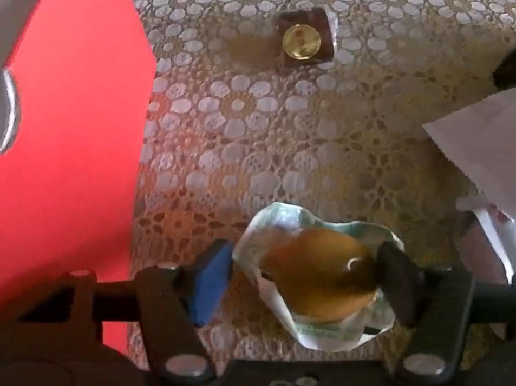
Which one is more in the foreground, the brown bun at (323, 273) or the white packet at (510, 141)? brown bun
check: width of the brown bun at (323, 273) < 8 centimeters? Yes
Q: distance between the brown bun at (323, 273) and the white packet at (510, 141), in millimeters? 103
